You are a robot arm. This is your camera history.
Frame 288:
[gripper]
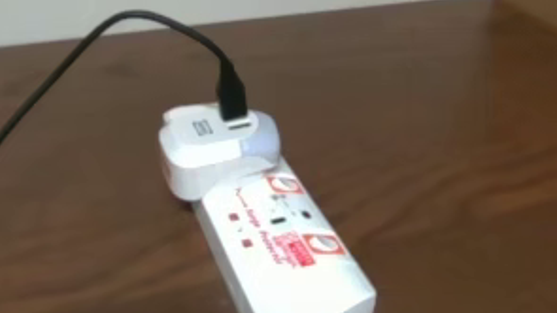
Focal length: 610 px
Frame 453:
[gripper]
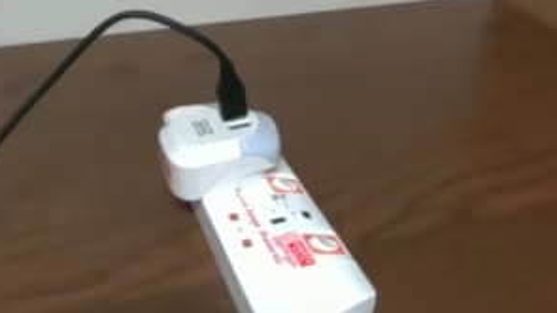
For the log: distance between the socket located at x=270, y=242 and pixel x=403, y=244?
about 8.7cm
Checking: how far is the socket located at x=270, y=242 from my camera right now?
about 32.2cm
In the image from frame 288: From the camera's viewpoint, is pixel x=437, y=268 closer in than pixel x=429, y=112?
yes
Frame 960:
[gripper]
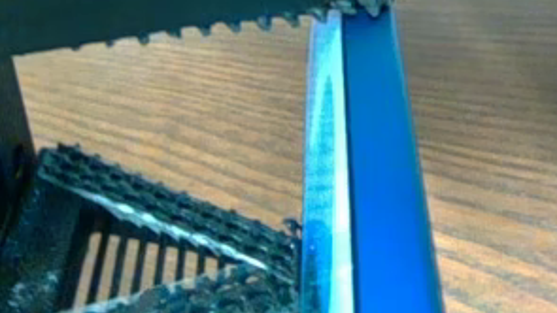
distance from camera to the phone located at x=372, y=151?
about 7.9cm
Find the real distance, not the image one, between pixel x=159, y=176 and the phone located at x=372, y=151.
about 33.9cm
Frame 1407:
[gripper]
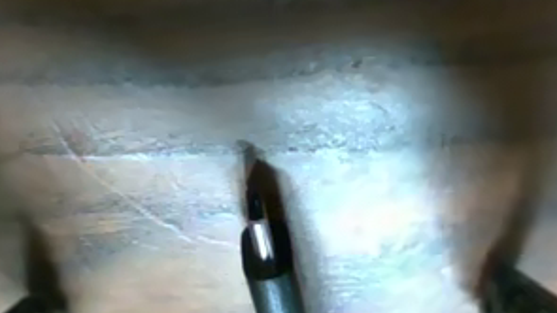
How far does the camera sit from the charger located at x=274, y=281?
about 7.9cm
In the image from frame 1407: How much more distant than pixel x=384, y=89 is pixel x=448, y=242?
about 2.0cm
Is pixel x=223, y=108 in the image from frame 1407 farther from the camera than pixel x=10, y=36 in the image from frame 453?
no
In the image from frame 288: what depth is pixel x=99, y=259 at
about 34.3cm
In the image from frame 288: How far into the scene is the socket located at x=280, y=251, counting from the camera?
about 31.7cm
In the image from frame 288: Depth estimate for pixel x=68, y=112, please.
about 47.7cm
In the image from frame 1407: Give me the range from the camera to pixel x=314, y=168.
about 7.8cm
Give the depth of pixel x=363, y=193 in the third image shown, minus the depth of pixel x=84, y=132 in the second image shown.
-37.5cm
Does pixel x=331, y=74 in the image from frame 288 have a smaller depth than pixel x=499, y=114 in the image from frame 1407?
no
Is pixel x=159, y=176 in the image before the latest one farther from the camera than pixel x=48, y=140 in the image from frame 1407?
yes
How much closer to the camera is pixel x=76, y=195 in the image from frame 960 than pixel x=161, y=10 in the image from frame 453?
45.6cm
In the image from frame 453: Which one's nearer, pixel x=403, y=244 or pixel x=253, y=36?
pixel x=403, y=244
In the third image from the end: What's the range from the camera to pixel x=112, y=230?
about 36.3cm
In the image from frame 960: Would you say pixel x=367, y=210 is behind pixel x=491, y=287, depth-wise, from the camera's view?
no
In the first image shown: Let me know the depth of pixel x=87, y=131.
about 45.4cm
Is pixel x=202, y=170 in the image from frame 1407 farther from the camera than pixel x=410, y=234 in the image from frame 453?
no
